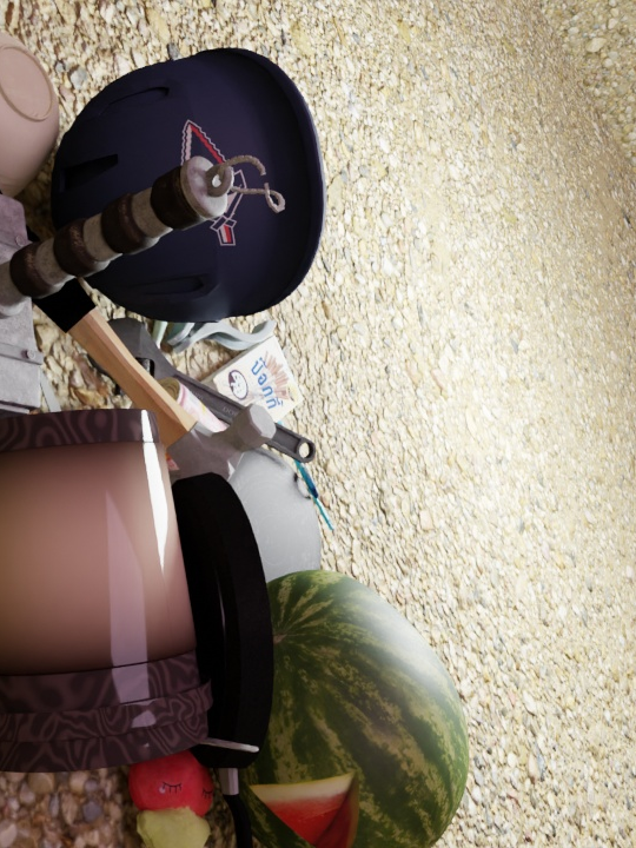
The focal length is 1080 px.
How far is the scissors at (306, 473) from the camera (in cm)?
115.7
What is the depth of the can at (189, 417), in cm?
97.7
